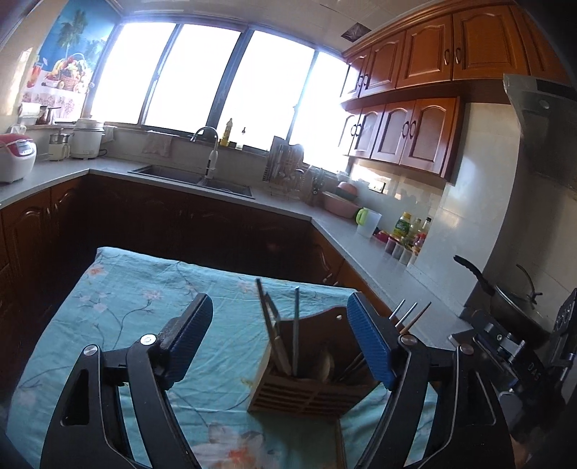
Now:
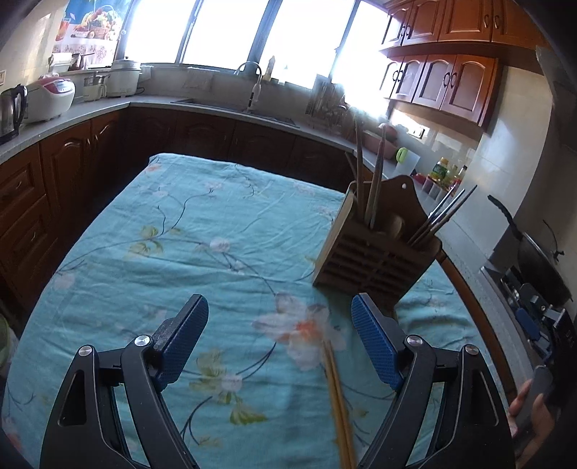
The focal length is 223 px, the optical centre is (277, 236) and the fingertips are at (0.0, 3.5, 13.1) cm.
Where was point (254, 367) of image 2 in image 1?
out of view
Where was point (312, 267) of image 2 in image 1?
[247, 391]
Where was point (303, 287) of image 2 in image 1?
[237, 415]
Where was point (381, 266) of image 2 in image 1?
[313, 400]
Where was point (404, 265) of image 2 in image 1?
[338, 397]
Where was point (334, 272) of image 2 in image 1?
[264, 405]
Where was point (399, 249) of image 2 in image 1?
[330, 388]
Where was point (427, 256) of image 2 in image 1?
[364, 387]
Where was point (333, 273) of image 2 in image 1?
[263, 406]
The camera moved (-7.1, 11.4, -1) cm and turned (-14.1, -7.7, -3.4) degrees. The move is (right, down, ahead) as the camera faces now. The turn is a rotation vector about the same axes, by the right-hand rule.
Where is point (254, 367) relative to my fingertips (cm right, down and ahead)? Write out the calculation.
Match in image 1: out of view, so can't triangulate
Estimated depth ≈ 19.7 cm
Right of the camera ≈ -2.3 cm
Down from the camera ≈ 13.1 cm
From the fingertips = (right, down, depth) − fingertips = (-2.3, 13.1, 19.7) − (0.0, 3.5, 13.1) = (-2.3, 9.6, 6.6) cm
If I closed now, would that point be between the fingertips? no
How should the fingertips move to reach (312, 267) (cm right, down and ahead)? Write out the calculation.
Match in image 1: (247, 391)
Lens distortion: too large to triangulate
Estimated depth ≈ 34.9 cm
Right of the camera = (x − centre x) × depth ÷ focal length = (312 − 277) × 34.9 ÷ 223 = 5.5 cm
Down from the camera = (y − centre y) × depth ÷ focal length = (267 − 236) × 34.9 ÷ 223 = 4.9 cm
From the fingertips = (right, down, depth) − fingertips = (5.5, 4.9, 34.9) − (0.0, 3.5, 13.1) = (5.5, 1.4, 21.8) cm
If I closed now, would that point be between the fingertips? no
